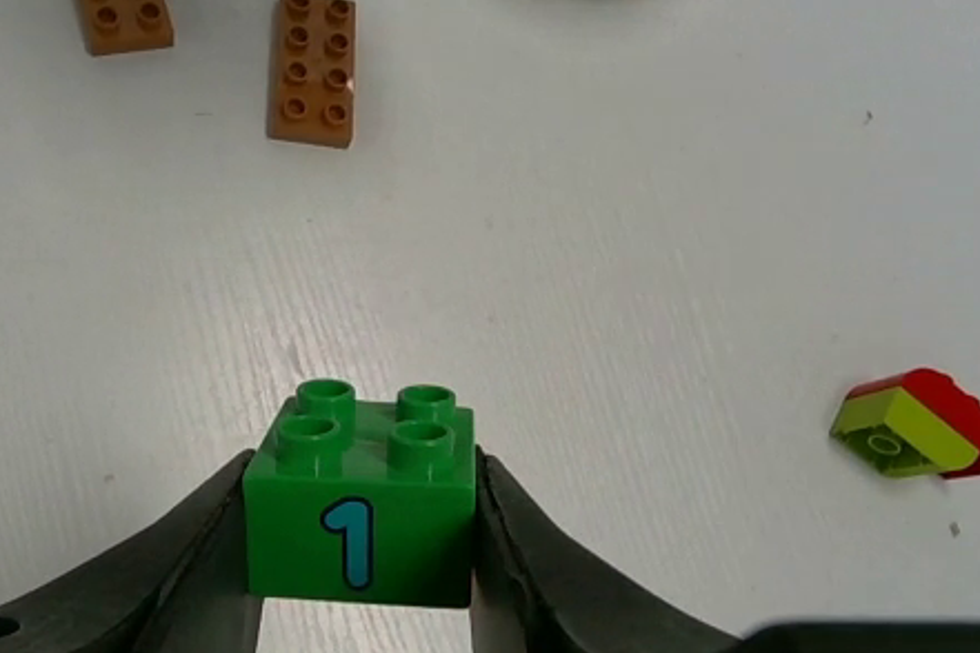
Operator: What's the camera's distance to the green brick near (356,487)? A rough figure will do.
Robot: Around 119 mm.
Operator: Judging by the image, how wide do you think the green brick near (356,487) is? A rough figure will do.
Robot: About 33 mm, judging by the image.
